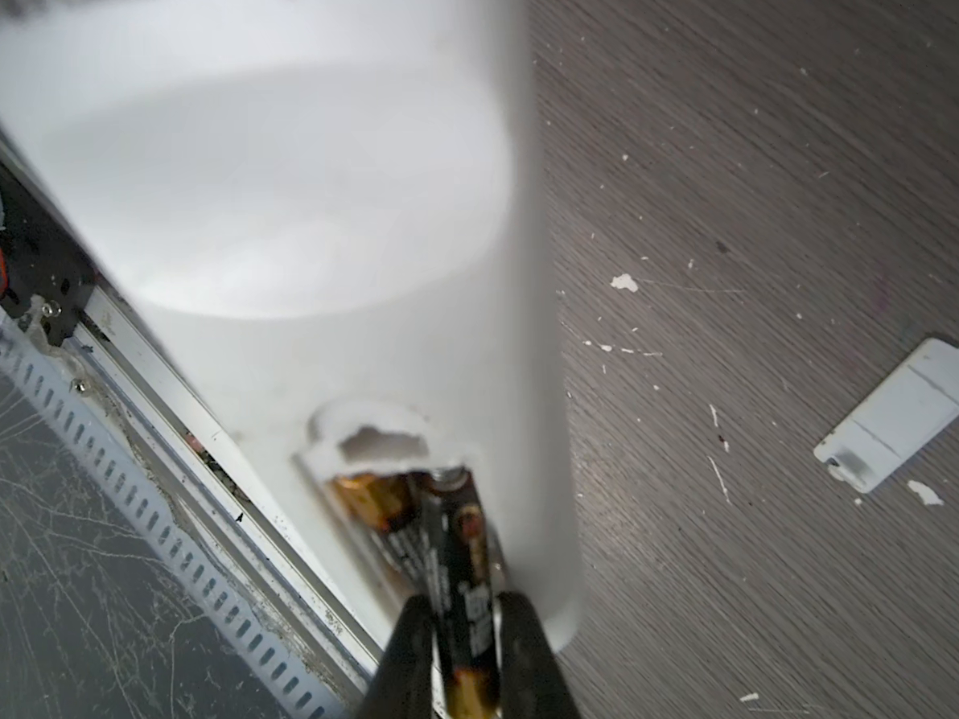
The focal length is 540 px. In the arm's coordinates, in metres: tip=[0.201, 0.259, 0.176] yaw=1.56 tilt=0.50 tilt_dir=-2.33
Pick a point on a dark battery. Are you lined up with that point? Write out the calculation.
Dark battery: pixel (449, 495)
Where the gripper would land: (464, 621)
Error right in the image ≈ 0.003 m
Error up in the image ≈ 0.028 m
Image right, in the arm's axes = (cos(yaw), sin(yaw)) = (cos(1.56), sin(1.56)) = (0.011, 1.000)
Image up, in the arm's axes = (-sin(yaw), cos(yaw)) = (-1.000, 0.011)
Move = error right × image right + error up × image up = 0.003 × (0.011, 1.000) + 0.028 × (-1.000, 0.011) = (-0.028, 0.003) m
New position = tip + move = (0.201, 0.259) + (-0.028, 0.003) = (0.173, 0.262) m
Distance to move = √((-0.028)² + 0.003²) = 0.028 m
Lined up (within 0.02 m)? 0.028 ≥ 0.02, so no
